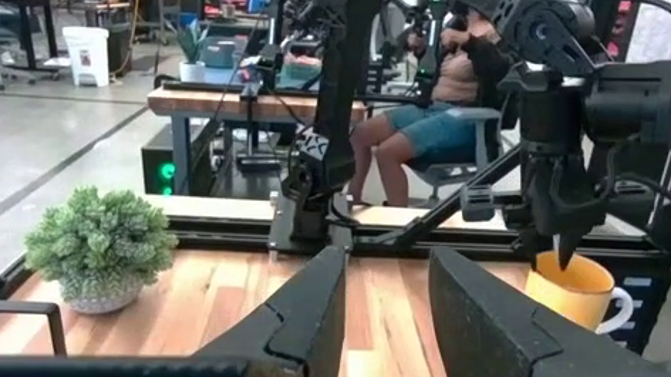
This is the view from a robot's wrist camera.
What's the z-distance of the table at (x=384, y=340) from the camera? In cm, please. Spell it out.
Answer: Fifty-four centimetres.
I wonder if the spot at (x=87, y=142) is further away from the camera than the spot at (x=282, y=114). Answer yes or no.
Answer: Yes.
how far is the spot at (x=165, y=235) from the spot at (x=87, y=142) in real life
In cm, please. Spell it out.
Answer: Three hundred eighty-two centimetres.
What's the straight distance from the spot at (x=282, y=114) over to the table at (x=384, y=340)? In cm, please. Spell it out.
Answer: One hundred thirty-six centimetres.
